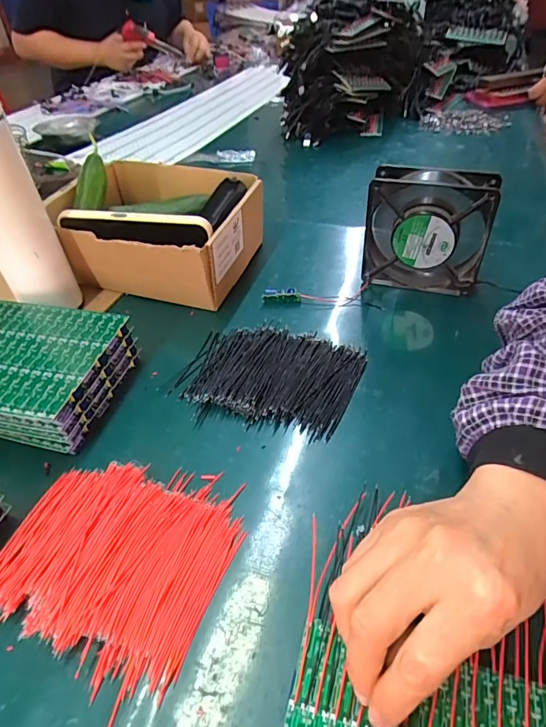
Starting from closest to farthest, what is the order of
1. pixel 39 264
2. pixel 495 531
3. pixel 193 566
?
pixel 495 531
pixel 193 566
pixel 39 264

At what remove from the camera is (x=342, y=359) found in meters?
0.423

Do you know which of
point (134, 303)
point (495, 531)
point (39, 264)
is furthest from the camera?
point (134, 303)

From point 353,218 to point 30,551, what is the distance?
52.1 cm

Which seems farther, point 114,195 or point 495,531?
point 114,195

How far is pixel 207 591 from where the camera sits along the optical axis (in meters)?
0.288

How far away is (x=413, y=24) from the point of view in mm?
926

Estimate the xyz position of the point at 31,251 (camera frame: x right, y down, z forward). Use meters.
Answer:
(-0.232, -0.107, 0.434)

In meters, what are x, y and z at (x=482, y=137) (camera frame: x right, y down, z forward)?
(0.389, -0.420, 0.837)

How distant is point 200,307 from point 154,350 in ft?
0.243

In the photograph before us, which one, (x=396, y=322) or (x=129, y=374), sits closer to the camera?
(x=129, y=374)

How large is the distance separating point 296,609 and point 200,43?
153.7 cm

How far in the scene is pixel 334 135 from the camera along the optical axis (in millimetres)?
872

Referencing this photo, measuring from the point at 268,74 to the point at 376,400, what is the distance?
133.0 cm

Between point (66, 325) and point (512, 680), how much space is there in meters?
0.409

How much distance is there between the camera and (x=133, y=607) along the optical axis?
0.274 m

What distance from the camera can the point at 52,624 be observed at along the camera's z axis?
0.269m

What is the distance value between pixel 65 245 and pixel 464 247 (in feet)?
1.546

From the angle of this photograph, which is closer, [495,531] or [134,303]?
[495,531]

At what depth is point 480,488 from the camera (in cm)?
25.7

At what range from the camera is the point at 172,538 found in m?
0.305

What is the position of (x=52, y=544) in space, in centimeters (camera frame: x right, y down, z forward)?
(-14.9, 12.2, 30.5)

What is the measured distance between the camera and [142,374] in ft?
1.438
